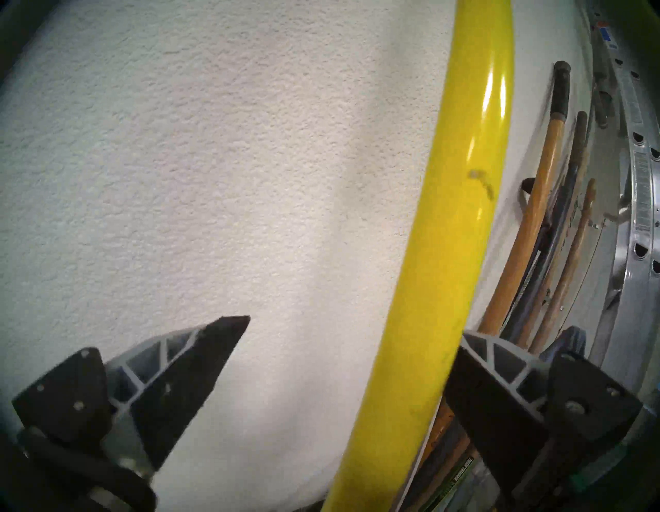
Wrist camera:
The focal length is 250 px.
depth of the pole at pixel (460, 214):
2.7 inches.
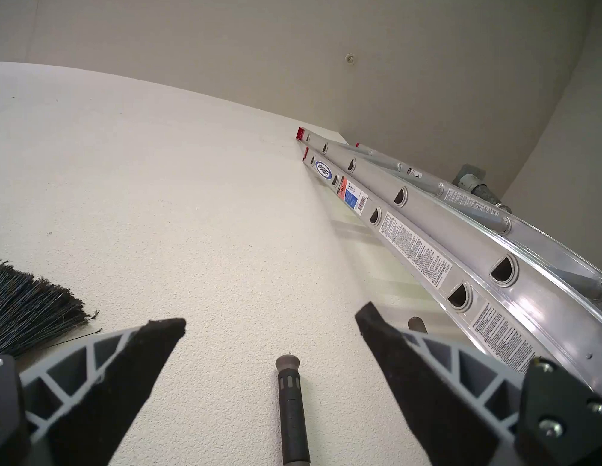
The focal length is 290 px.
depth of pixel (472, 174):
99.9 inches.
